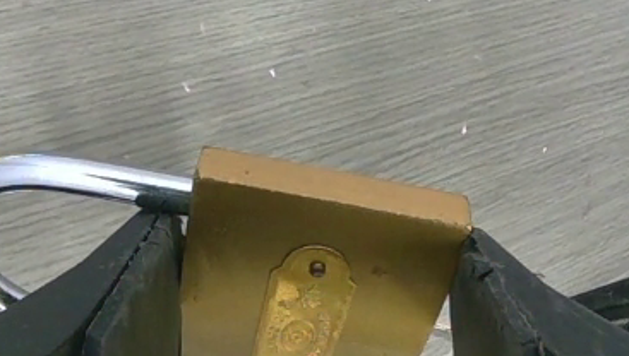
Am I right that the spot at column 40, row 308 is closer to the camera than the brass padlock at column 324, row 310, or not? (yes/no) yes
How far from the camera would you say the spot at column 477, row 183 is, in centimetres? The camera is 33.6 centimetres from the spot at column 477, row 183.
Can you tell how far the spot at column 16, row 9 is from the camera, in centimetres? Looks like 24.5 centimetres.
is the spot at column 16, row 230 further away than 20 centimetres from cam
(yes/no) yes
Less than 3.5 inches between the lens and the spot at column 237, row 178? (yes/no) no
